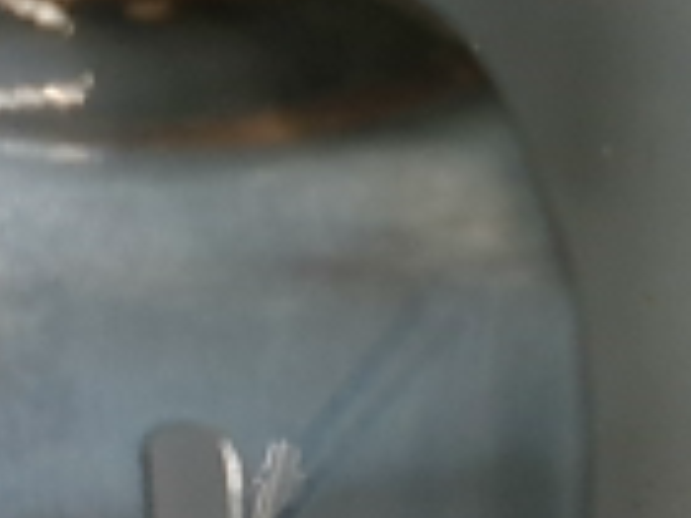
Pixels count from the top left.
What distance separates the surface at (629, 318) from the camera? 5.6 in.
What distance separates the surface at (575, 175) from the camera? 5.4 in.
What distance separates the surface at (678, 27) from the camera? 5.3 in.
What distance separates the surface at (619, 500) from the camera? 5.8 in.
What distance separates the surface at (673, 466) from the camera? 5.7 in.
